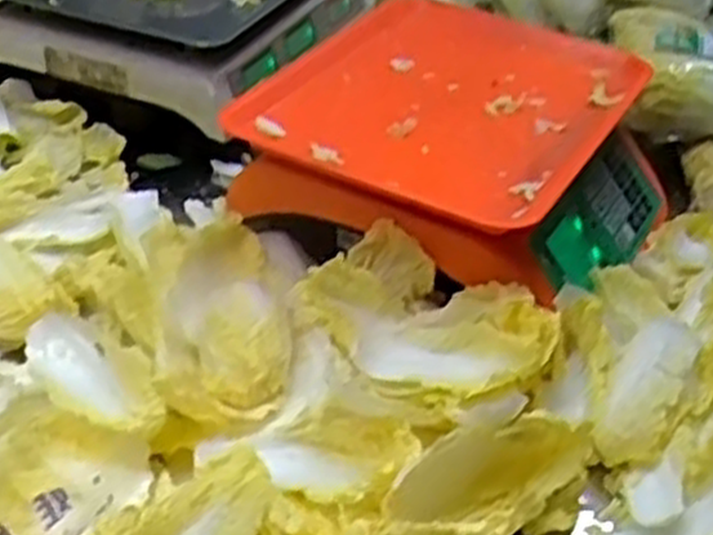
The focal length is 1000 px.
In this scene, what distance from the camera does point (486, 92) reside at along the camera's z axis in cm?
74.8

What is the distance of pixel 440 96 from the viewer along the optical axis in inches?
29.33

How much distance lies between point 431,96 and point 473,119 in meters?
0.042

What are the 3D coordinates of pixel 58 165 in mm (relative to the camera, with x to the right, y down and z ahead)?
(-241, -82, 825)

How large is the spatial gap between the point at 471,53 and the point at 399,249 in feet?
0.667

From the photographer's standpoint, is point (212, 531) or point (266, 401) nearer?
point (212, 531)

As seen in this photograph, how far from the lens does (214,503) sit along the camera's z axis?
0.514m

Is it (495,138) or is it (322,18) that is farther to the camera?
(322,18)

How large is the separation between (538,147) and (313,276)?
184 mm

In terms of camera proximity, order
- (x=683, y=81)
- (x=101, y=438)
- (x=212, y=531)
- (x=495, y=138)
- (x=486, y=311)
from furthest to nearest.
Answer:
(x=683, y=81)
(x=495, y=138)
(x=486, y=311)
(x=101, y=438)
(x=212, y=531)

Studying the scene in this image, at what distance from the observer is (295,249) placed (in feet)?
2.353

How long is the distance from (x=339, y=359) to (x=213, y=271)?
0.140 metres

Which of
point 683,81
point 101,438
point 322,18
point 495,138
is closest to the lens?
point 101,438

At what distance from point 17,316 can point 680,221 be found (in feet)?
1.565

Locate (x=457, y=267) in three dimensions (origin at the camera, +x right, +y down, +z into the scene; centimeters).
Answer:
(6.6, 0.0, 65.7)

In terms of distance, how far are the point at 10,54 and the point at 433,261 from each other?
1.387 feet

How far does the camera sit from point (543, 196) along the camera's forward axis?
2.073 ft

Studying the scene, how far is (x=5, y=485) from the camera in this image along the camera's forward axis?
52.3 cm

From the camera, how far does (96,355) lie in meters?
0.589

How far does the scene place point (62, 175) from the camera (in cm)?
81.8

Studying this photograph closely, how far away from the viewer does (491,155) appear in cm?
68.5

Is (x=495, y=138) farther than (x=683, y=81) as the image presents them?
No

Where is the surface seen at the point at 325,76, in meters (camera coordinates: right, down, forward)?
(-0.023, -0.143, 0.760)
